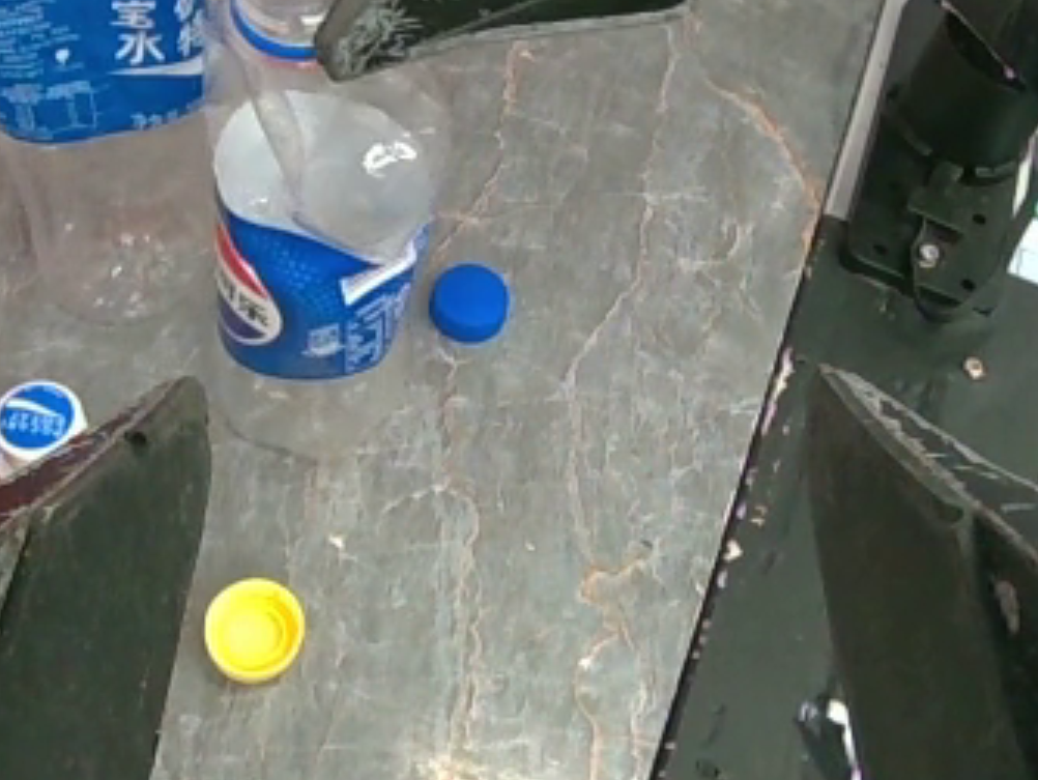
In normalised coordinates running from -1 at the left edge to +1 at the right edge, is the yellow cap located at (250, 619)'s horizontal coordinate positive or negative?
negative
The arm must reach the yellow cap located at (250, 619), starting from the blue cap located at (473, 296); which direction across the image is that, right or left?
left
